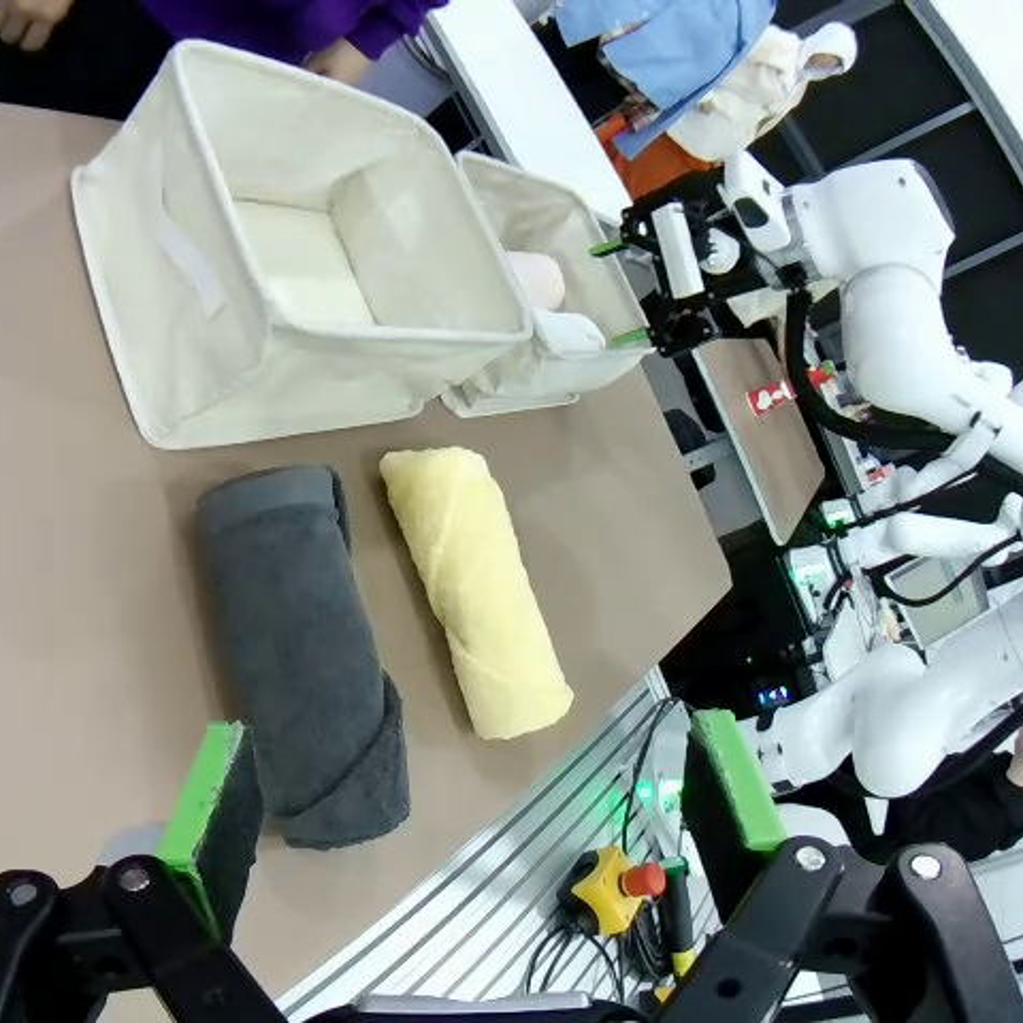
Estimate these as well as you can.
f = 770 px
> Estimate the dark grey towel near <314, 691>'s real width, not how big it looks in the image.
0.083 metres
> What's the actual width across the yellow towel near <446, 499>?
0.069 metres
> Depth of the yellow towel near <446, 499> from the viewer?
0.547 metres
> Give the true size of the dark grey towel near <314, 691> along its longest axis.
0.200 metres
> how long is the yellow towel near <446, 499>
0.212 metres
